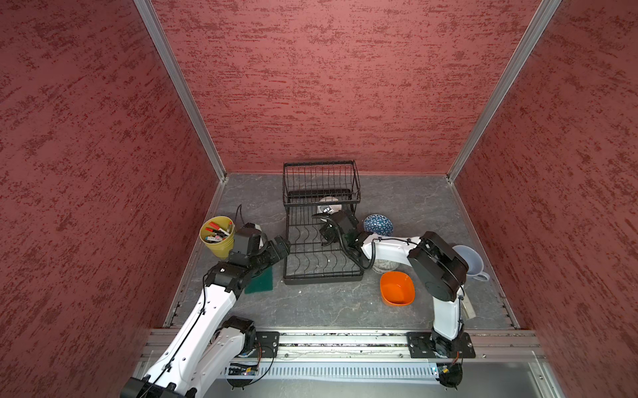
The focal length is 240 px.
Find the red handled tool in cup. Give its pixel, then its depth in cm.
(218, 231), 89.0 cm
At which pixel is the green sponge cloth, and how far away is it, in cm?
(262, 282), 87.8 cm
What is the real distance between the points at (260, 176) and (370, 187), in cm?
55.9
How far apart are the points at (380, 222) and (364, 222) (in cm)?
8.4
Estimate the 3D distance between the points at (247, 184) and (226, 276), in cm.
72.9
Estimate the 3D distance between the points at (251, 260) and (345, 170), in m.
0.485
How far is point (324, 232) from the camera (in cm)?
88.2
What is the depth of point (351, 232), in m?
0.747
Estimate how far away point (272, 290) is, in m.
0.863
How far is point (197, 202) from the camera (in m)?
1.052
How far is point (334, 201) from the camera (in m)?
0.809
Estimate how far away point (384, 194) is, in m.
1.166
